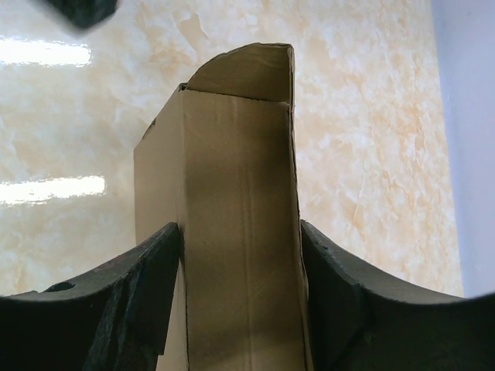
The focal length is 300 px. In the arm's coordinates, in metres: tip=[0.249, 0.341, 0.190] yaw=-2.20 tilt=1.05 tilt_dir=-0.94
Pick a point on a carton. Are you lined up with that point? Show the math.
Carton: pixel (236, 216)
Spot straight below the gripper: (239, 229)
Error right in the picture ≈ -0.007 m
Error up in the picture ≈ 0.006 m
Picture right, in the arm's axes = (cos(yaw), sin(yaw)) = (cos(-2.20), sin(-2.20)) = (-0.589, -0.808)
Picture up, in the arm's axes = (-sin(yaw), cos(yaw)) = (0.808, -0.589)
Move = error right × picture right + error up × picture up = -0.007 × (-0.589, -0.808) + 0.006 × (0.808, -0.589) = (0.009, 0.002) m
Goal = tip + move = (0.249, 0.341) + (0.009, 0.002) = (0.258, 0.343) m
Distance to move = √(0.009² + 0.002²) = 0.009 m
Lined up (within 0.02 m)? 0.009 < 0.02, so yes
